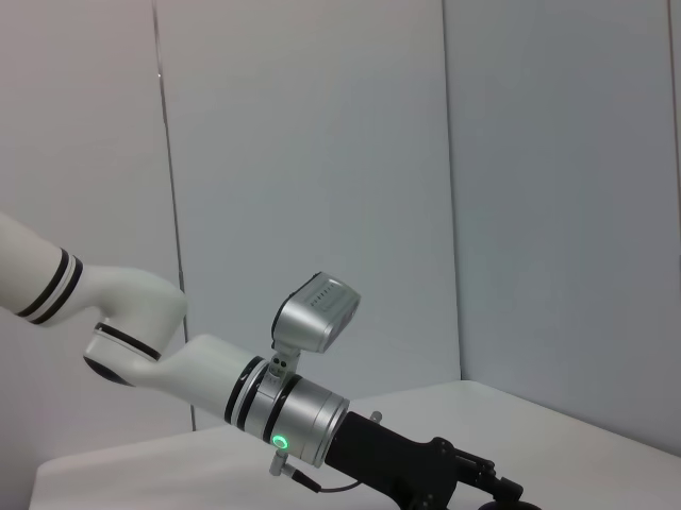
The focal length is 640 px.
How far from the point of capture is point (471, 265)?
36.44 inches

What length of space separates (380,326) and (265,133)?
0.311 m

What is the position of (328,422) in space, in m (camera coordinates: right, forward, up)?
(-0.015, 0.484, -0.125)

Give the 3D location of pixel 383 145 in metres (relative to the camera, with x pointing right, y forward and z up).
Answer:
(0.050, 0.891, 0.155)

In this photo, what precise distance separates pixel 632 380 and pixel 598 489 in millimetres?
158

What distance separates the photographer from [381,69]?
88.1cm

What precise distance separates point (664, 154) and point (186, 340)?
572 millimetres

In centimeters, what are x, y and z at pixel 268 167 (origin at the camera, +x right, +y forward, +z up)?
(-10.1, 82.5, 11.5)

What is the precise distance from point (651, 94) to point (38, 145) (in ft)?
2.104

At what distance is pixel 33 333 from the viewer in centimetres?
73.3

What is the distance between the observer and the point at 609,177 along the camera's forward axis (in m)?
0.687

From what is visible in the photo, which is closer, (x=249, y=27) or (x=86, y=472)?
(x=86, y=472)

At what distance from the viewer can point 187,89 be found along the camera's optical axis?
0.777m

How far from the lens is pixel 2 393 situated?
723 mm

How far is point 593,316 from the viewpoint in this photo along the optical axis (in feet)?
2.407

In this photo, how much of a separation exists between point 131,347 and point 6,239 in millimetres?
121

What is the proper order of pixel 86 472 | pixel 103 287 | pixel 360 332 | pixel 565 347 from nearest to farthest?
pixel 103 287
pixel 86 472
pixel 565 347
pixel 360 332

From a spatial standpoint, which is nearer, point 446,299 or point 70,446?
point 70,446

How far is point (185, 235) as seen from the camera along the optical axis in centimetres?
79.1

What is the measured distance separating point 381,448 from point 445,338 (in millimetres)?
492

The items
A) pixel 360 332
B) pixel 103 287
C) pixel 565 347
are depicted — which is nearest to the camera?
pixel 103 287

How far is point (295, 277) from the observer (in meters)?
0.853

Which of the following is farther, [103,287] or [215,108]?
[215,108]
